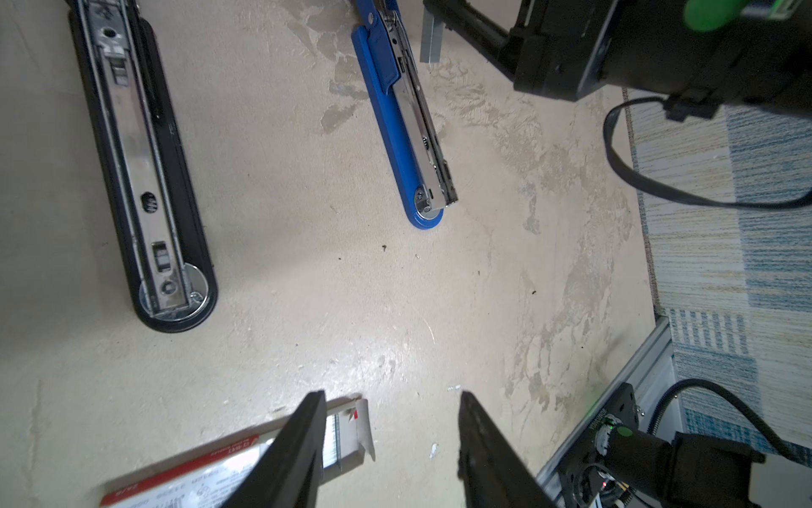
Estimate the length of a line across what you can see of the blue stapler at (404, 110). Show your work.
Actual size ≈ 3.9 cm
Opposite edges: (377, 119), (426, 103)
Apparent size = √((426 - 377)² + (119 - 103)²) = 52 px
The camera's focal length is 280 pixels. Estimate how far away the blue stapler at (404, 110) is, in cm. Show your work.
Distance = focal length × actual size / apparent size = 280 × 3.9 / 52 = 21.0 cm
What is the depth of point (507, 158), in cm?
30.9
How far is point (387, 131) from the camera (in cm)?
22.2
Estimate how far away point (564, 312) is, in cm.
35.7
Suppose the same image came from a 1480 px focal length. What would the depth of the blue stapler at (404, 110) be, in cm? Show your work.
Distance = focal length × actual size / apparent size = 1480 × 3.9 / 52 = 111.0 cm
